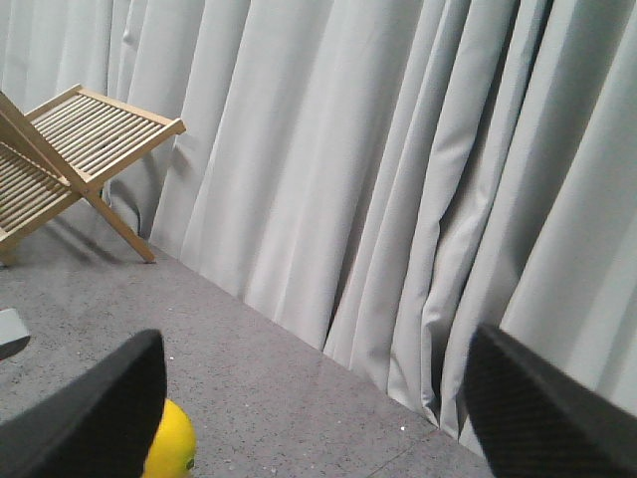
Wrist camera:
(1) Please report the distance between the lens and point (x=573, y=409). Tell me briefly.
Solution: About 7.7 centimetres from the camera.
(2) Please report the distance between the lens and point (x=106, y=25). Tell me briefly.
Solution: About 107.7 centimetres from the camera.
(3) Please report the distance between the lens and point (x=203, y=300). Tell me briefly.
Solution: About 82.1 centimetres from the camera.
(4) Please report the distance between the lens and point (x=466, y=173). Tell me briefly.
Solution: About 61.8 centimetres from the camera.
